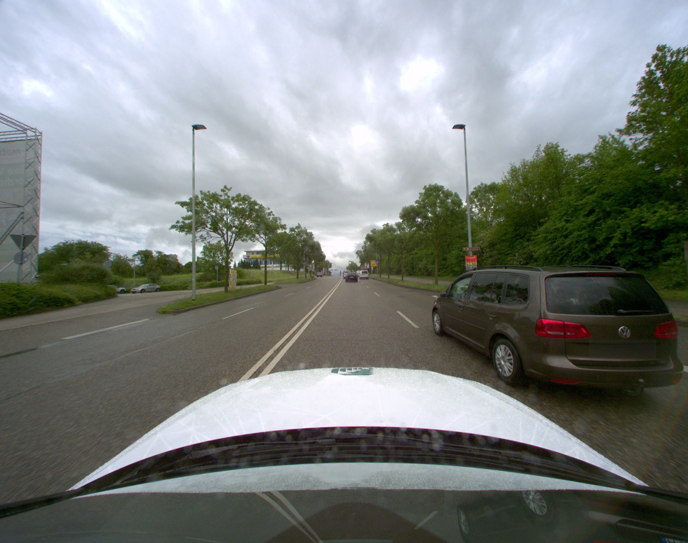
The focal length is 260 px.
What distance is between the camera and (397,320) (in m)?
7.90

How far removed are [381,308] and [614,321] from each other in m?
8.45

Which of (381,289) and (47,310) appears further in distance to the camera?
(381,289)

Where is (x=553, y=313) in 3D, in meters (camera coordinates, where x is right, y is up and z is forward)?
(2.22, -0.47, 2.79)

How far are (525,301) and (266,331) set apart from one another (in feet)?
18.8

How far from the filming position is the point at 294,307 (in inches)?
452

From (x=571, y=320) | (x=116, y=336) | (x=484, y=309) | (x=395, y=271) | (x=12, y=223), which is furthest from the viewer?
(x=395, y=271)

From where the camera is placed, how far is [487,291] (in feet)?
13.7

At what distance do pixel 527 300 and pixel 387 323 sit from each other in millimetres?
4608

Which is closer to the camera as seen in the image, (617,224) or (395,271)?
(617,224)

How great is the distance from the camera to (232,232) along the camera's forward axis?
1848 centimetres

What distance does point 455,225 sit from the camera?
19625 mm

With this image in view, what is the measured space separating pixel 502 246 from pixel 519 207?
3.53 meters

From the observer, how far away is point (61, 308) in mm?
13055

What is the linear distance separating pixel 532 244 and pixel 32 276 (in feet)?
99.8

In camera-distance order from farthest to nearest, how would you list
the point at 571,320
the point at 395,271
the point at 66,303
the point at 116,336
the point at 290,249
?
1. the point at 395,271
2. the point at 290,249
3. the point at 66,303
4. the point at 116,336
5. the point at 571,320

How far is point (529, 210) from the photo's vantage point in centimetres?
1792

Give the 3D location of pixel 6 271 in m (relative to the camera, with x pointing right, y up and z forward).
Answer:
(-19.40, -0.08, 14.59)

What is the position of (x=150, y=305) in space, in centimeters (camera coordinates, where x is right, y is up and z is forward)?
(-1083, -189, 1407)

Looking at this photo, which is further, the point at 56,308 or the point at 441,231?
the point at 441,231

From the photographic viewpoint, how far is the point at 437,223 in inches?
872

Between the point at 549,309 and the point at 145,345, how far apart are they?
7.72 m

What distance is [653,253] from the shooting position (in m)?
11.7
